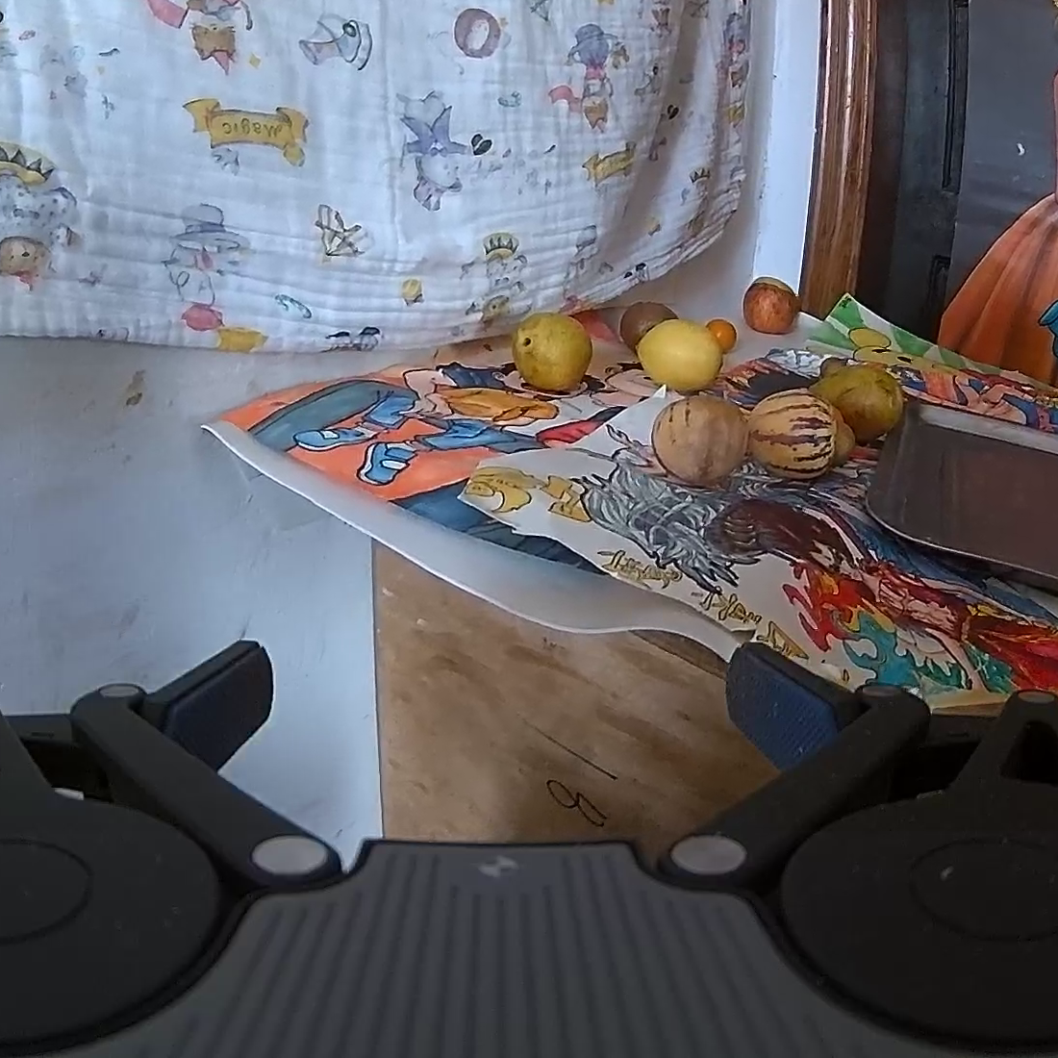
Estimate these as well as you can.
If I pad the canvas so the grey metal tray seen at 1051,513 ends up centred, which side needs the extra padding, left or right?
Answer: Right.
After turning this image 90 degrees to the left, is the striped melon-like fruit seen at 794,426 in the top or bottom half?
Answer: Top.
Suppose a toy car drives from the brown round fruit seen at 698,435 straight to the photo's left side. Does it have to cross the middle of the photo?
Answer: Yes.
